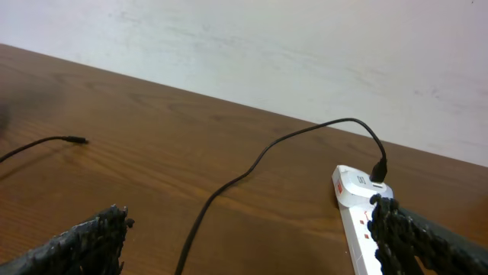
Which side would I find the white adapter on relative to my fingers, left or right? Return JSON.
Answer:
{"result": "right"}
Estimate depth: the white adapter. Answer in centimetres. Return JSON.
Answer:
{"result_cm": 32.7}
